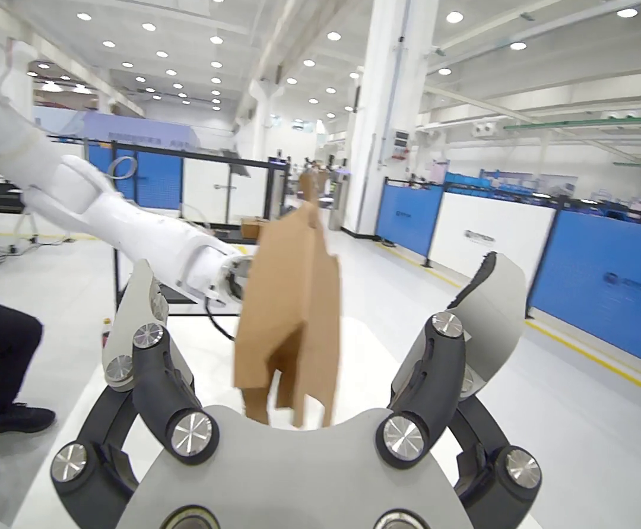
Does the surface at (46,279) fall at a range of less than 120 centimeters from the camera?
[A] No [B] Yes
[A]
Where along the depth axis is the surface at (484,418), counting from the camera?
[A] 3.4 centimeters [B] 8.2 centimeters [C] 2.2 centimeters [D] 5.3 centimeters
[B]
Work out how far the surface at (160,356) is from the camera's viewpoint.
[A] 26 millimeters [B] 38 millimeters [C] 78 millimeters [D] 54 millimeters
[C]
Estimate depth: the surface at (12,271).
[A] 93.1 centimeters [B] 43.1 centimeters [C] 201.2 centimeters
[C]
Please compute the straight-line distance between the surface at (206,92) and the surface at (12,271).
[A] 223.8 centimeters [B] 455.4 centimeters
[B]
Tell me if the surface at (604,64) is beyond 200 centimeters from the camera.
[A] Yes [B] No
[A]
